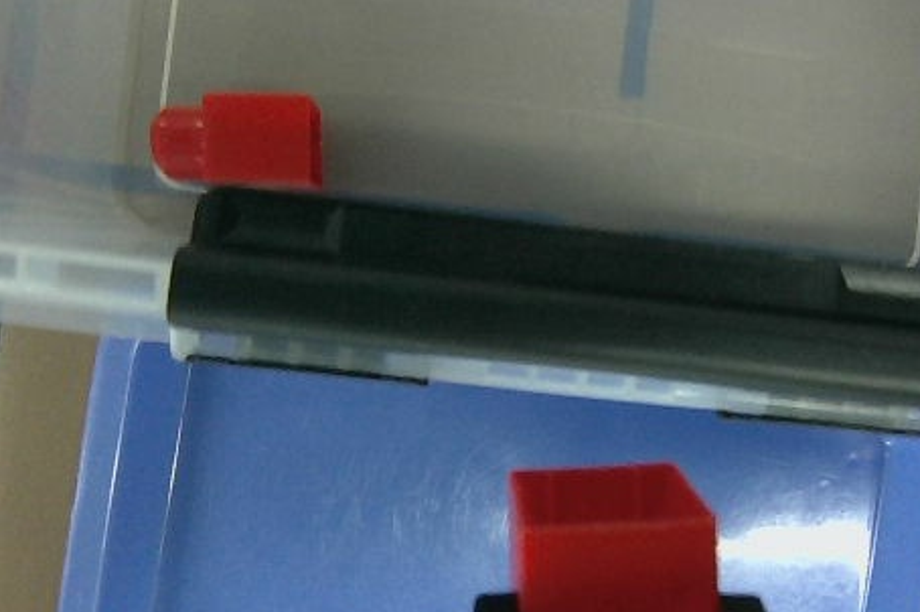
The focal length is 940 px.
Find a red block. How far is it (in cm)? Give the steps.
Position in the image: (246, 140)
Edge pixels: (150, 141), (321, 141)
Apparent span = 321 − 150 = 171 px
Physical span ≈ 5.9 cm
Depth = focal length × physical span ÷ apparent span = 940 × 5.9 ÷ 171 = 32.4 cm
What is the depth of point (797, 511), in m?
0.388
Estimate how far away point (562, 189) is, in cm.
37.4
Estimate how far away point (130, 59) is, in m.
0.360
